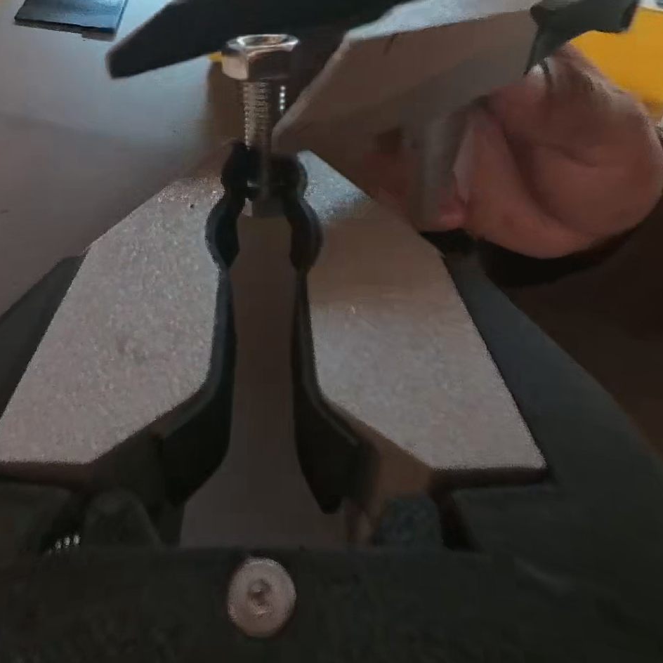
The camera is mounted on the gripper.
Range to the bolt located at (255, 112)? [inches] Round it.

5 inches or so.

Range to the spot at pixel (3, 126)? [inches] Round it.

11 inches or so.

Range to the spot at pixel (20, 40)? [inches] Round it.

13 inches or so.

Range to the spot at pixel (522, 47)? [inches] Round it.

5 inches or so.

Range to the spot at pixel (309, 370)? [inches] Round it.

3 inches or so.

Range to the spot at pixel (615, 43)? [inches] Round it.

12 inches or so.

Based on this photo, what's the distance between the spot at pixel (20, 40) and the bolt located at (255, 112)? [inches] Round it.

It's about 13 inches.

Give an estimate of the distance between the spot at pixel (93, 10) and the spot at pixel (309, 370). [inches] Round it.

16 inches or so.

